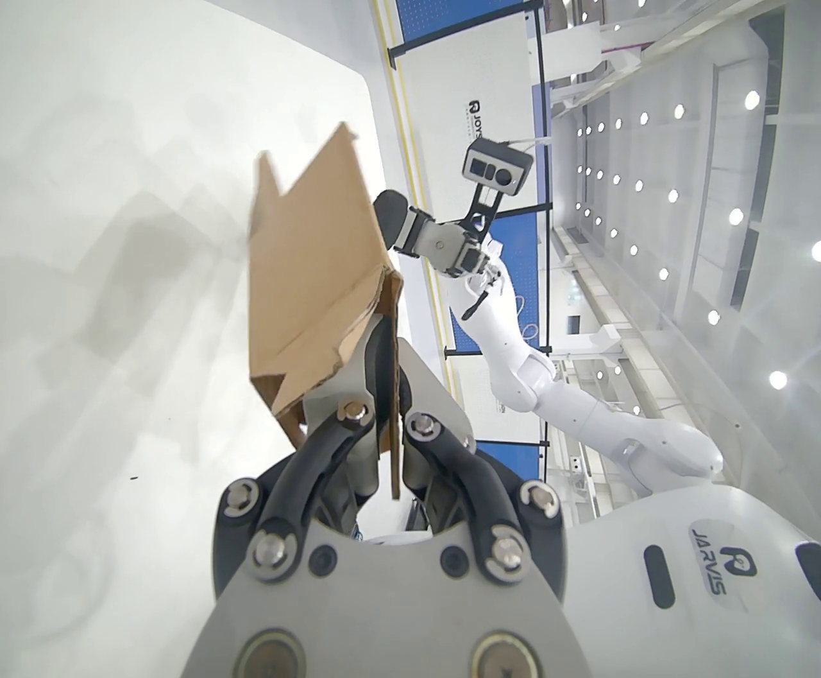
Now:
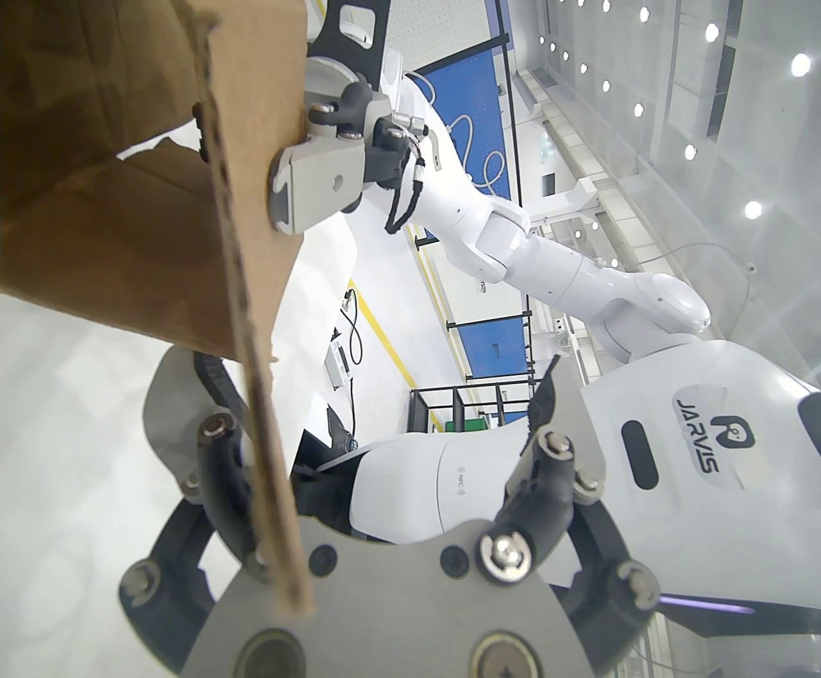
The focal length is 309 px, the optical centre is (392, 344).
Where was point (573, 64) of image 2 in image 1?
[605, 228]
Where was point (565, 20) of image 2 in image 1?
[600, 193]
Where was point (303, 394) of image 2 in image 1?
hidden
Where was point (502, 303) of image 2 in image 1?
[518, 428]
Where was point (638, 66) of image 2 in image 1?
[664, 238]
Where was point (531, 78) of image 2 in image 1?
[565, 234]
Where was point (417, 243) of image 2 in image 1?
[446, 352]
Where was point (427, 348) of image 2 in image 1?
hidden
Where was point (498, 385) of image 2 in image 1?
hidden
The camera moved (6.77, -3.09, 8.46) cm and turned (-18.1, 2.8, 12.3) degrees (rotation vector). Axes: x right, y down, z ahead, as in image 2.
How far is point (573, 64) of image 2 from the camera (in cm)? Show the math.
Same point in image 1: (605, 228)
Lens distortion: too large to triangulate
Depth by eye ≈ 454.5 cm
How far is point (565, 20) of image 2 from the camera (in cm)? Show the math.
Same point in image 1: (600, 193)
Lens distortion: too large to triangulate
Depth by eye ≈ 429.7 cm
